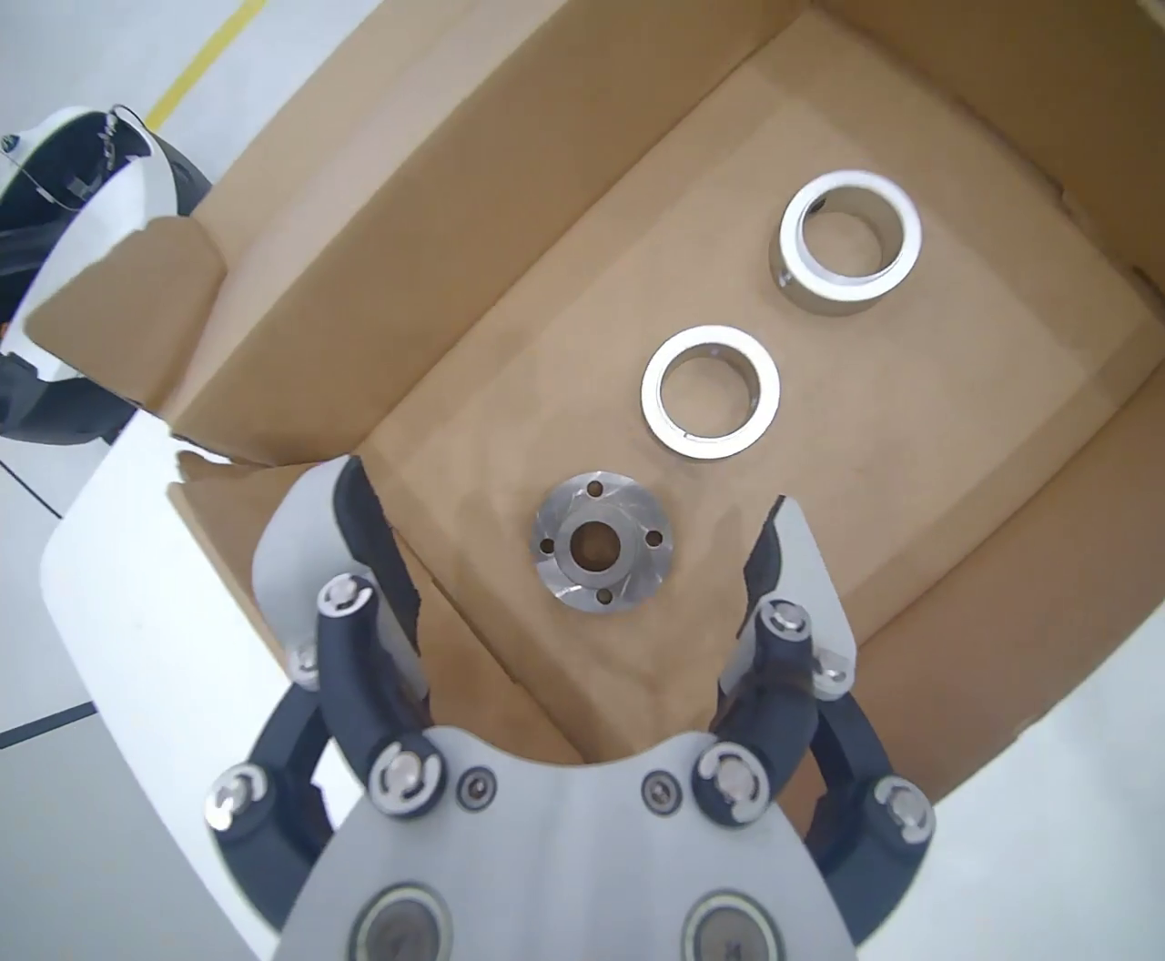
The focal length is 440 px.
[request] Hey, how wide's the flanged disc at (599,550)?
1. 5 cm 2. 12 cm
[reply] 1
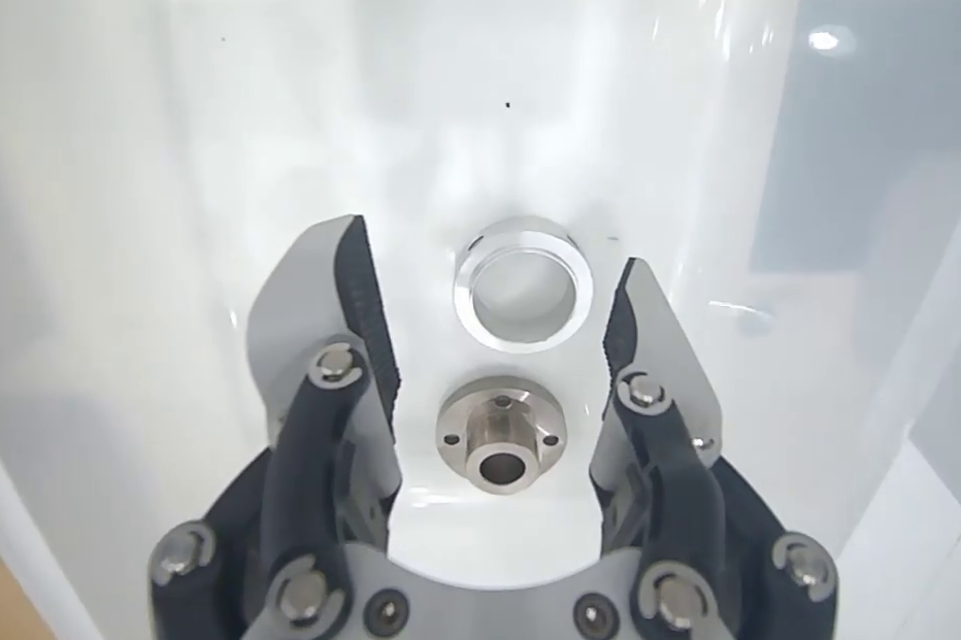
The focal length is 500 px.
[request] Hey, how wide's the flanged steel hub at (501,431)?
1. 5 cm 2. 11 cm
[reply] 1
